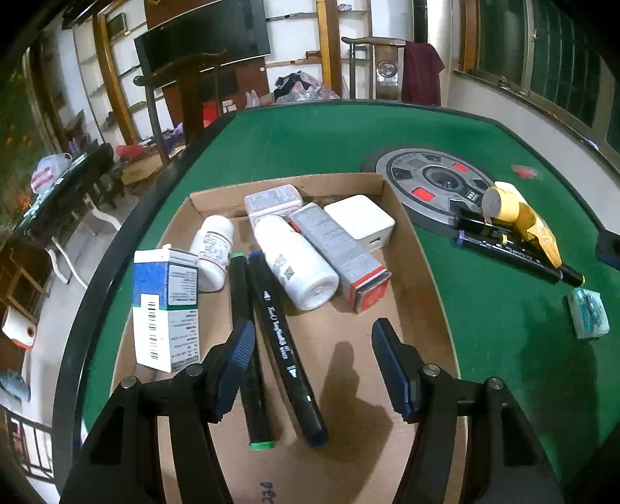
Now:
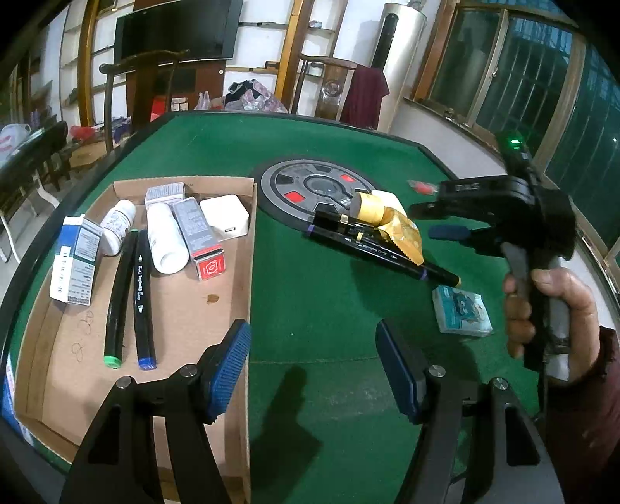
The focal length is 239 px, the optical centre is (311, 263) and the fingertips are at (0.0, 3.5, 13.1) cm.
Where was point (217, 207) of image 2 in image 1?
[354, 214]
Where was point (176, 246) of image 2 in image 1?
[321, 274]
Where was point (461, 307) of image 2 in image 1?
[592, 310]
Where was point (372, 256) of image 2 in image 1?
[520, 262]
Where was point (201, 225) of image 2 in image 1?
[345, 240]
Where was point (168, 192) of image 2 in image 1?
[278, 199]
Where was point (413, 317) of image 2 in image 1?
[554, 325]
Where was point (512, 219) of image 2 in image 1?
out of view
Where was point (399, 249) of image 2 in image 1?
[542, 252]
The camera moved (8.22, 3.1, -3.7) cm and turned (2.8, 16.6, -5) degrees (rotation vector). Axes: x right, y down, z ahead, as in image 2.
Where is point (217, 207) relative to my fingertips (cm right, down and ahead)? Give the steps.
Match in image 1: (354, 214)
Lens distortion: too large to triangulate
Depth ≈ 23.7 cm
Right of the camera ≈ -10.0 cm
Down from the camera ≈ -5.9 cm
From the fingertips = (right, down, depth) - fingertips = (-10.0, -5.9, 23.7) - (0.0, 3.5, 13.1) = (-10.0, -9.4, 10.6) cm
Would the fingertips close on that exact spot? no
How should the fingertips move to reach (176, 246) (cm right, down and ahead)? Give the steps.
Match in image 1: (321, 274)
Lens distortion: too large to triangulate
Depth ≈ 18.2 cm
Right of the camera ≈ -11.6 cm
Down from the camera ≈ -1.4 cm
From the fingertips = (right, down, depth) - fingertips = (-11.6, -1.4, 18.2) - (0.0, 3.5, 13.1) = (-11.6, -4.9, 5.1) cm
Would the fingertips close on that exact spot? no
